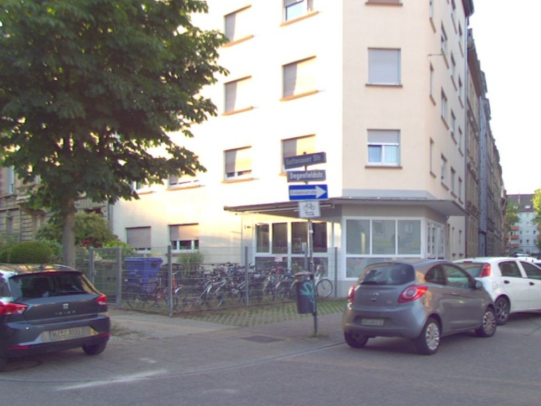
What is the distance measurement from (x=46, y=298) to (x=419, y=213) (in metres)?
13.6

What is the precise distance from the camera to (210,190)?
24.0 meters

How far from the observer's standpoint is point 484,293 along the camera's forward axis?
9.94 m

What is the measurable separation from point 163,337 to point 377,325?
451 cm

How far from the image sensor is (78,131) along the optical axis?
1235 cm

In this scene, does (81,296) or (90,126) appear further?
(90,126)

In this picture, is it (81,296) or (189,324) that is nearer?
(81,296)

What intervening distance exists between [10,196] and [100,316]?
3461cm

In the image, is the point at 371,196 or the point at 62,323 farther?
the point at 371,196

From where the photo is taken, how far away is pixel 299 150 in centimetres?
2051

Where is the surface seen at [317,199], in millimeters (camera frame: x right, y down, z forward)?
(907, -58, 10479)

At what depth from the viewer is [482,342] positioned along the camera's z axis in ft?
31.1

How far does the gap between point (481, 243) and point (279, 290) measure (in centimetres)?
3494

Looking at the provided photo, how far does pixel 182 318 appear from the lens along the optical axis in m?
13.7

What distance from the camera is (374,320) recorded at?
8.49m

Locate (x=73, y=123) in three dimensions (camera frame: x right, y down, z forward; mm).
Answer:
(-3423, -1329, 10153)

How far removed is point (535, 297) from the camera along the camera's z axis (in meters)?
12.4

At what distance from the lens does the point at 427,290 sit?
840 cm

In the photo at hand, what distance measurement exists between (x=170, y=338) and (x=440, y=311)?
5.22 meters

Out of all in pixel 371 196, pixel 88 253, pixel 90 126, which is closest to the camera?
pixel 90 126

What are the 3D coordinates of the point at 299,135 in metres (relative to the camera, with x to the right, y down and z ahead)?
(1.09, -2.37, 20.42)

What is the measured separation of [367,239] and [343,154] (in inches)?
115

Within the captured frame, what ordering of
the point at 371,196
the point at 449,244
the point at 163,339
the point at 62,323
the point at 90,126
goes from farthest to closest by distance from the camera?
the point at 449,244 → the point at 371,196 → the point at 163,339 → the point at 90,126 → the point at 62,323
